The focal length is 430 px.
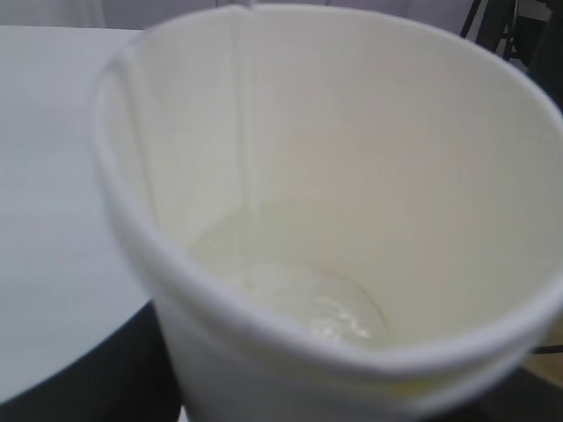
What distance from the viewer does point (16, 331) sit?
222mm

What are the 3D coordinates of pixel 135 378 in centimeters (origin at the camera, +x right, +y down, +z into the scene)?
(-2.4, 3.0, 7.3)

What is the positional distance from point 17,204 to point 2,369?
0.411ft

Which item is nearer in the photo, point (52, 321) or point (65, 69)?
point (52, 321)

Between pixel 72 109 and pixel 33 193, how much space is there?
4.69 inches

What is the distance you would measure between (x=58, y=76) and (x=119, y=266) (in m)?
0.274

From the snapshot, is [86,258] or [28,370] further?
[86,258]

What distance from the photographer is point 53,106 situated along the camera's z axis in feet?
1.290

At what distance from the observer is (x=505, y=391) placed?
0.223 ft

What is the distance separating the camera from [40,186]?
30.9cm

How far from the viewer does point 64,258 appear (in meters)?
0.260

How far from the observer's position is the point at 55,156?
1.105 ft

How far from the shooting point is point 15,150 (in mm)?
339

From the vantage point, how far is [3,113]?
14.92 inches

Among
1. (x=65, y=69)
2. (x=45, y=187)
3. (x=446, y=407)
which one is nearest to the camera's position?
(x=446, y=407)

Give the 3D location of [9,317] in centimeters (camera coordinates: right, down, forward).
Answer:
(-14.2, 6.3, 22.8)

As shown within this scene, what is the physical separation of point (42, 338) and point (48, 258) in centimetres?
5.6

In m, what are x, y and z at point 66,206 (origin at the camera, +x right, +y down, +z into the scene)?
(-0.146, 0.006, 0.296)

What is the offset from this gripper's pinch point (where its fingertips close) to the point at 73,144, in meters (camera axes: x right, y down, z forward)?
(-0.170, -0.074, 0.231)

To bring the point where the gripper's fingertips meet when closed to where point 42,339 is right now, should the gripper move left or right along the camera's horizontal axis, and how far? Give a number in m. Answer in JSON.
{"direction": "left", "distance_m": 0.123}

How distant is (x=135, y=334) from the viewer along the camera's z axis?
8.8 cm

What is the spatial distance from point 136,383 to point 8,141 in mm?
347

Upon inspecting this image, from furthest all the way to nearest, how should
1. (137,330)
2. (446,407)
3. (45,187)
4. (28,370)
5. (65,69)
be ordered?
(65,69)
(45,187)
(28,370)
(137,330)
(446,407)

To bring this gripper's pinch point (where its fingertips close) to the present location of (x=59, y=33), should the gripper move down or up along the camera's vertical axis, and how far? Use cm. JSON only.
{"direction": "up", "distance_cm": 22.5}

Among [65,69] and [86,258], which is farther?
[65,69]

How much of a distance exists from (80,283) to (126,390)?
201 mm

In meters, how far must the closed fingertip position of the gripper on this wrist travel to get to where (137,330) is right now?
0.045
